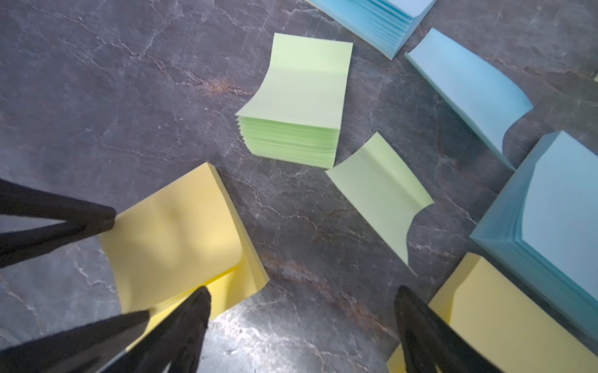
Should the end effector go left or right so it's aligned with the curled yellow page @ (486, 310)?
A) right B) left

A

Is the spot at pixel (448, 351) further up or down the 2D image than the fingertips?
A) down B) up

A

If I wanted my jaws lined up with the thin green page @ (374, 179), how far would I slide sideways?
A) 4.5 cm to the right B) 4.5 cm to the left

A

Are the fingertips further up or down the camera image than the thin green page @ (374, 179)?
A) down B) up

A

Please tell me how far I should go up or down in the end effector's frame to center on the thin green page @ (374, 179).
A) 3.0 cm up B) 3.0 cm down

A

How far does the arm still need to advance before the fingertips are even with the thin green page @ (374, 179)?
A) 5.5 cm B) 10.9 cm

A

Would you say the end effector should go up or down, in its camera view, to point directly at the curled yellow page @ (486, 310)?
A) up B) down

B

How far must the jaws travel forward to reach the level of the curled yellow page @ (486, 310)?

0.7 cm.

